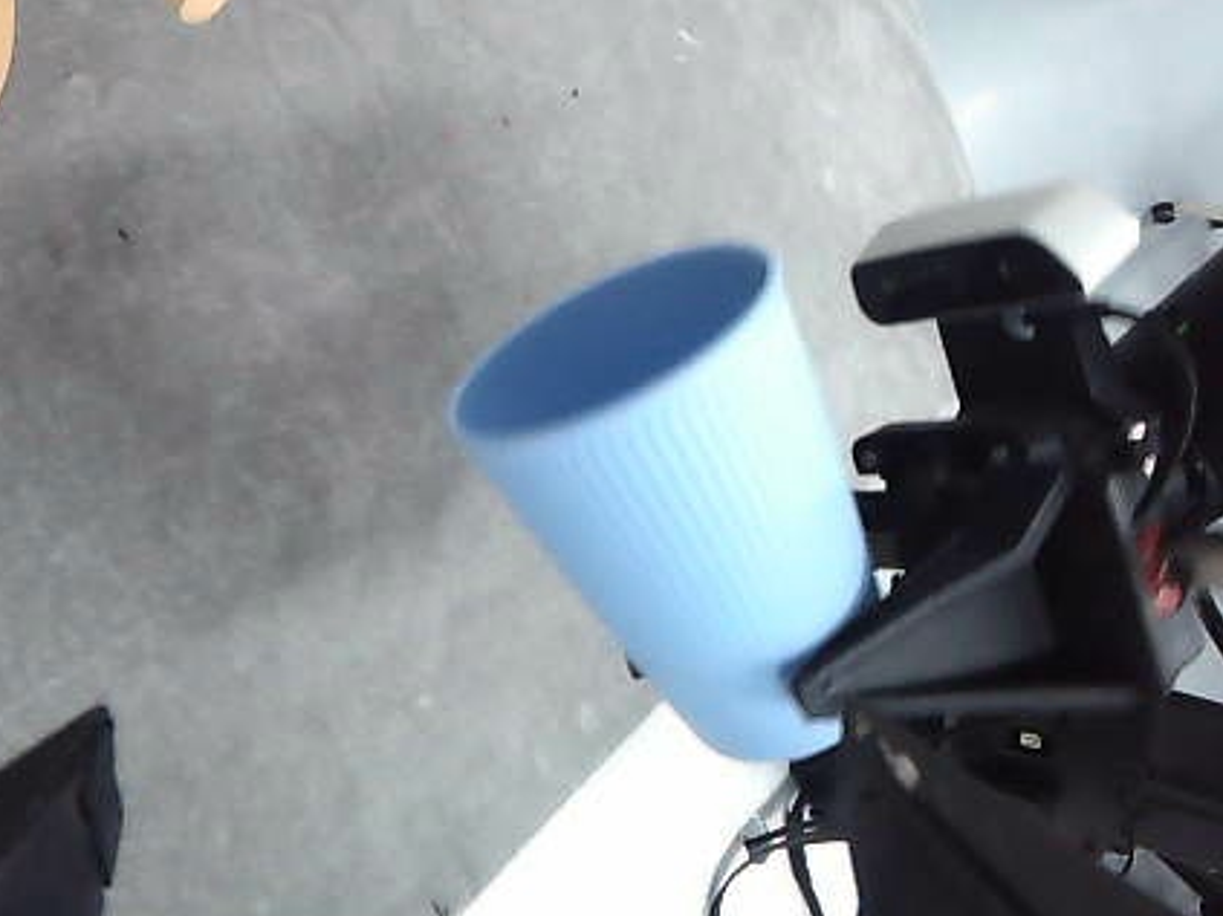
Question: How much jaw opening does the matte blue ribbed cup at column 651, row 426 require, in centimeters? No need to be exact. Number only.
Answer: 6

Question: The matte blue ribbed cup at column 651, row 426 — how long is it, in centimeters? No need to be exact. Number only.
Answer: 11

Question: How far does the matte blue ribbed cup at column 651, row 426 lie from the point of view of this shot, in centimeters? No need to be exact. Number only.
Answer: 23

